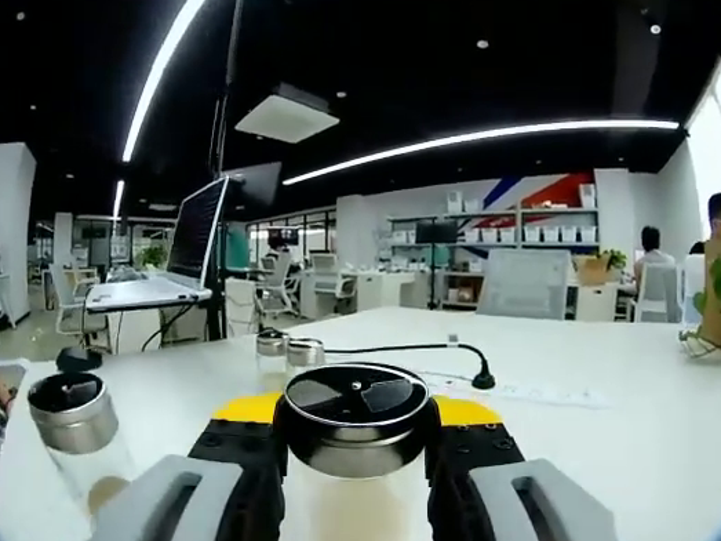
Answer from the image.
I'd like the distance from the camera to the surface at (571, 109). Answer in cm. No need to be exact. About 257 cm
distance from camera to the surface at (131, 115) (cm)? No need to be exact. About 216 cm
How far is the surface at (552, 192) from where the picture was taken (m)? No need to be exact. About 4.06 m
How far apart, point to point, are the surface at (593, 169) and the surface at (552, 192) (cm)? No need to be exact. About 95 cm
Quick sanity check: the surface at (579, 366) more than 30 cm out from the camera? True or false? True
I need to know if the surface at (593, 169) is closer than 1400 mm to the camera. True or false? False
